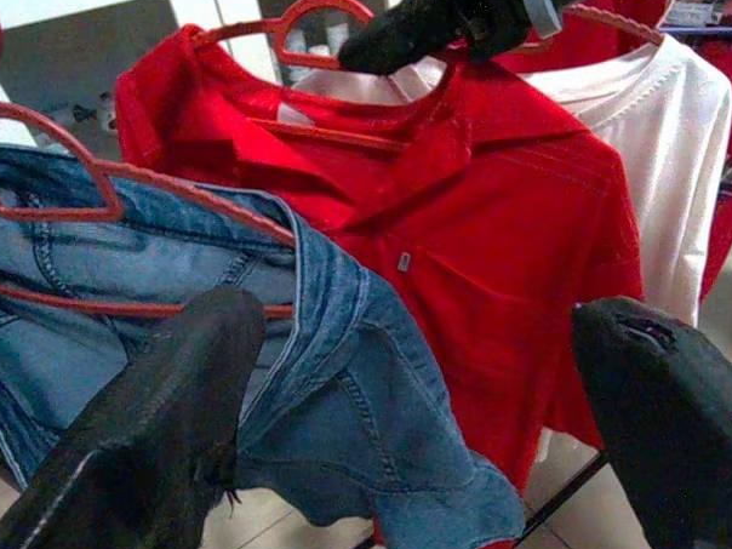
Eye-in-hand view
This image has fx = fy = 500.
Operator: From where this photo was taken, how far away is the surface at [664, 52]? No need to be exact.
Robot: 34 cm
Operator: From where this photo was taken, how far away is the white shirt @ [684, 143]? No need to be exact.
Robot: 38 cm
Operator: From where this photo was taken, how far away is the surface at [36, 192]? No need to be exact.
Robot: 27 cm
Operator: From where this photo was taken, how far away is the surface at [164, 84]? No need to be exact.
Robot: 34 cm
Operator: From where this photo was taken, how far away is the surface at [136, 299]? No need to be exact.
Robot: 28 cm
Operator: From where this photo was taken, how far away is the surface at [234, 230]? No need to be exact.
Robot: 26 cm
